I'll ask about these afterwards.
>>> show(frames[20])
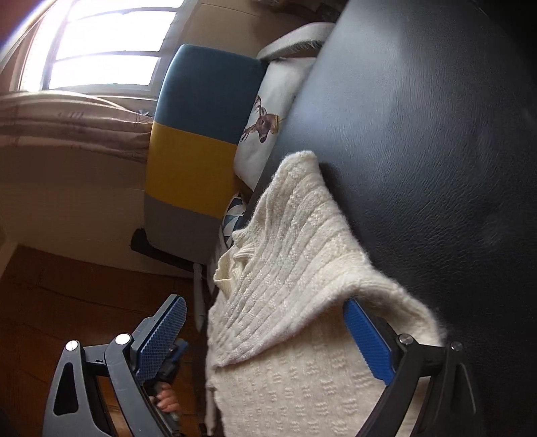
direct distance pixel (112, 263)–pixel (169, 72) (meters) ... 1.56
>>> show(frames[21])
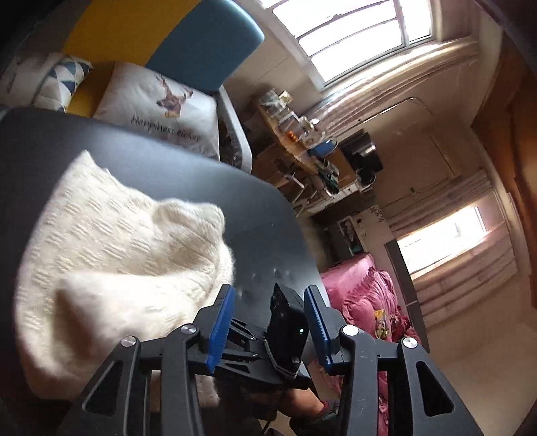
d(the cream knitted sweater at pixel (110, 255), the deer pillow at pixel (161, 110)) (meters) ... 0.57
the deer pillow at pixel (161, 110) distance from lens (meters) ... 0.53
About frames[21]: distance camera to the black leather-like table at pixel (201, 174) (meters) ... 0.44
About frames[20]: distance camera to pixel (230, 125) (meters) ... 0.74
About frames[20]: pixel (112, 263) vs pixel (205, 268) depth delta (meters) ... 0.21
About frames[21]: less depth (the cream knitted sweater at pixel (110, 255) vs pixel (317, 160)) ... cream knitted sweater at pixel (110, 255)
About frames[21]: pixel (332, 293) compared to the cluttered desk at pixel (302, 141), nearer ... pixel (332, 293)
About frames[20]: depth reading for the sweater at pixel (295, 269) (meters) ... 0.18
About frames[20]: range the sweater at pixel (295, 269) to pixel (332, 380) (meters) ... 0.10
